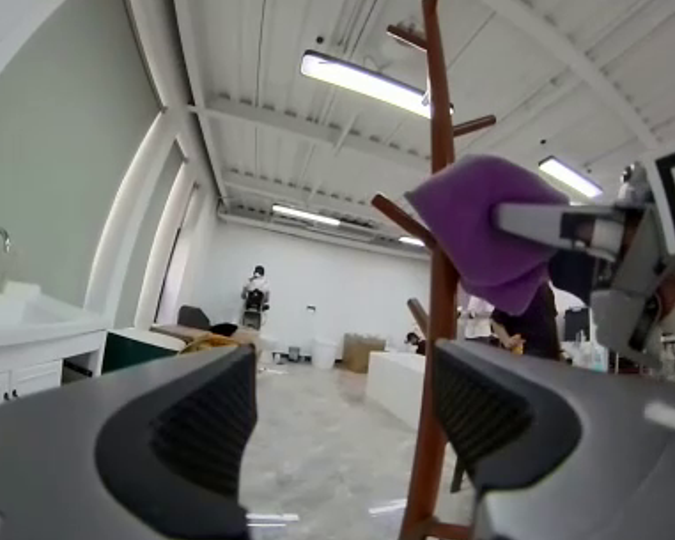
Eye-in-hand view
Prompt: Find which of the cloth at <488, 229> and the pole at <443, 278> lies farther from the camera. Tell me briefly.
Response: I'd go with the pole.

Prompt: Find which of the point at <206, 296> and the point at <112, 181> lies farther from the camera. Tell me briefly.
Response: I'd go with the point at <206, 296>.

Prompt: Find which of the point at <318, 307> and the point at <482, 284> lies farther from the camera. Tell me briefly.
Response: I'd go with the point at <318, 307>.

Prompt: Tell me how far into the scene the point at <222, 197> sits, measured from the camera. Give it in meters. Tell me briefly.
Response: Estimated at 4.2 metres.

Prompt: How much distance separates the camera from the point at <282, 254>, in meters? Tell me briefly.
Response: Around 4.7 metres.

Prompt: Distance of the point at <562, 335> from camera < 2 metres?
Response: No.

Prompt: How far is the pole at <443, 278> to the point at <112, 181>, in meters? Tell me briefly.
Response: Just about 2.3 metres.

